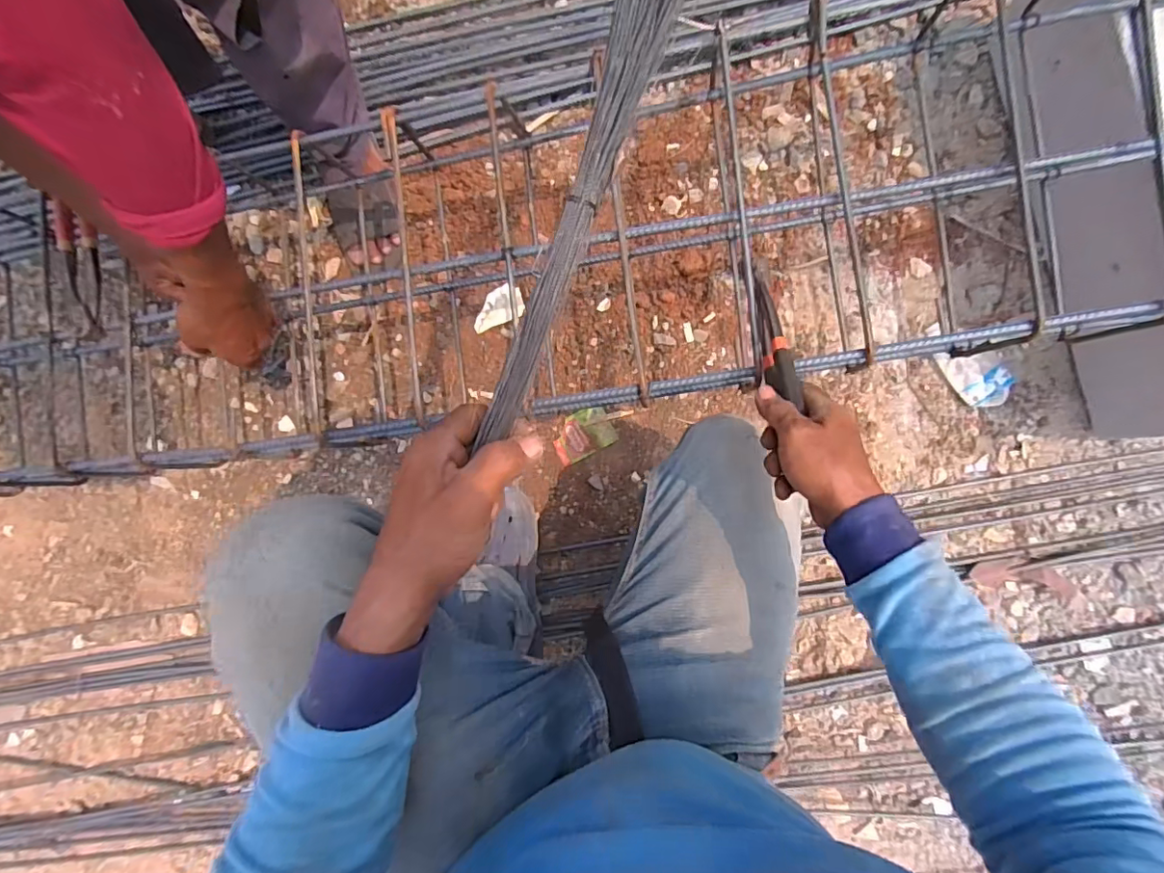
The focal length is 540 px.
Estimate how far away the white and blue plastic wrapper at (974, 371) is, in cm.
74.6
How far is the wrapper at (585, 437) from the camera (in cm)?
80.3
